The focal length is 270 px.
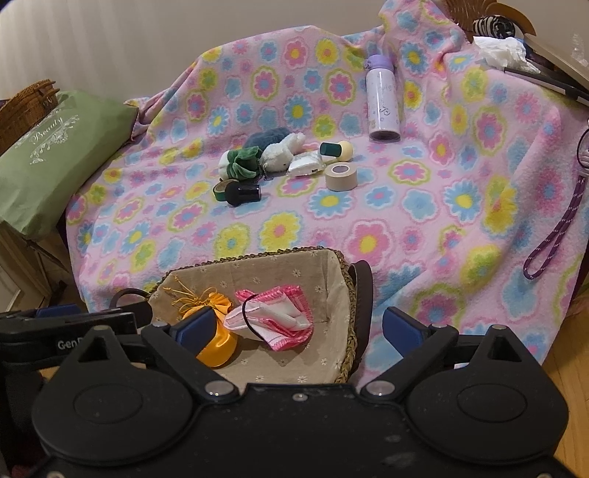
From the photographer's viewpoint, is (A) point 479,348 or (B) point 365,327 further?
(B) point 365,327

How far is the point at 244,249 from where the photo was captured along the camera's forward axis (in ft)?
1.12

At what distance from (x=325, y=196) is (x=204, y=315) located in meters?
0.30

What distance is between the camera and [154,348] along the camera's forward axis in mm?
69

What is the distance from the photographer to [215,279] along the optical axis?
0.33m

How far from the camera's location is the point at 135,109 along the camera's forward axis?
1.965 ft

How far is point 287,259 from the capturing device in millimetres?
311

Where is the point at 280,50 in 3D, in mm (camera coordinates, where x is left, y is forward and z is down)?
(46, 489, -417)

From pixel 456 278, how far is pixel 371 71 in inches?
17.66

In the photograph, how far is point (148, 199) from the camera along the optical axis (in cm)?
49.0

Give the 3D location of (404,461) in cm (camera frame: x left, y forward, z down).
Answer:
(-1.8, 3.4, 3.8)

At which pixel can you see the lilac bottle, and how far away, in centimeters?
(383, 101), 46.3 centimeters

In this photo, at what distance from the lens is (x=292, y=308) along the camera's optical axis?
0.28 metres

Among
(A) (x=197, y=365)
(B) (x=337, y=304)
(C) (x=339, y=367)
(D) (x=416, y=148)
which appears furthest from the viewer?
(D) (x=416, y=148)

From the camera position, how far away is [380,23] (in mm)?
461

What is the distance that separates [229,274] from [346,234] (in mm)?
149

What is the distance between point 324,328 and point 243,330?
0.317 feet

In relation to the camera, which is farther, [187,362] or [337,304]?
[337,304]
